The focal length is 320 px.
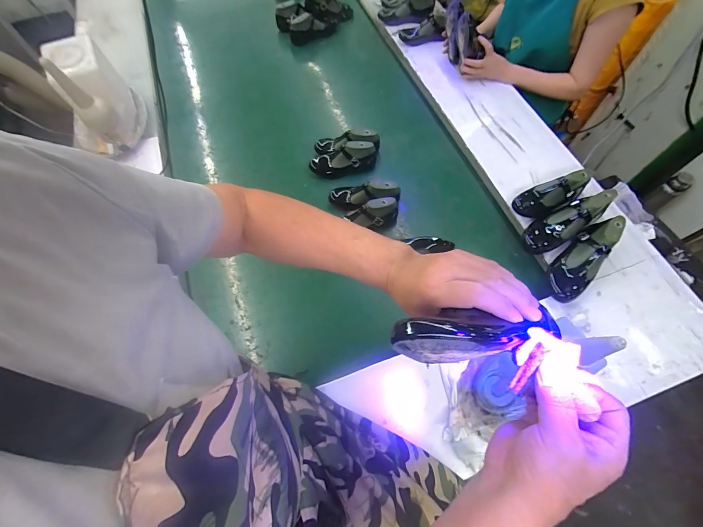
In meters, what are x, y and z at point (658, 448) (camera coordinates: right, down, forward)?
(1.184, 0.712, 1.226)

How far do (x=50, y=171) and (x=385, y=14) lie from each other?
1.394m

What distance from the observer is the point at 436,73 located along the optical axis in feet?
3.476

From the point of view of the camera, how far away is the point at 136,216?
229 mm

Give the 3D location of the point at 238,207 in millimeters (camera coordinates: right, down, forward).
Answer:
(-136, -67, 383)

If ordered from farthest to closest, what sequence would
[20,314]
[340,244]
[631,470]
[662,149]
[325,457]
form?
[662,149]
[631,470]
[325,457]
[340,244]
[20,314]

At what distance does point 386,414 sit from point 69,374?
1.884 feet

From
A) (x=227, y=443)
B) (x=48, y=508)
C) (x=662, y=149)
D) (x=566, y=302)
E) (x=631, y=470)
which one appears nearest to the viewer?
(x=48, y=508)

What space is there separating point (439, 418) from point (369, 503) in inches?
9.01

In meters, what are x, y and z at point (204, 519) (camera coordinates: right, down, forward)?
(-0.096, 0.169, 0.209)

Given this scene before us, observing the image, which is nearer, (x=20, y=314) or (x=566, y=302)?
(x=20, y=314)

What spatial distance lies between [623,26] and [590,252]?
0.676m

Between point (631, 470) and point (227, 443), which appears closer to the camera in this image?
point (227, 443)

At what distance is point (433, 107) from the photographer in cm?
102.3

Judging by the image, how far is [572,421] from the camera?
9.65 inches

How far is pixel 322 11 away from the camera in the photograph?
52.24 inches

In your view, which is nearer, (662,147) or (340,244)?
(340,244)

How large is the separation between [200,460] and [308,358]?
51.6 cm

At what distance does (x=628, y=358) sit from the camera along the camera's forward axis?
66.1 centimetres

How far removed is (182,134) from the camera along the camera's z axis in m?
1.127

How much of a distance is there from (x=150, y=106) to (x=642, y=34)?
1.995 m

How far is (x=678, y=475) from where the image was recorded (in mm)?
1188

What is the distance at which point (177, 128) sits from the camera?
1.150m
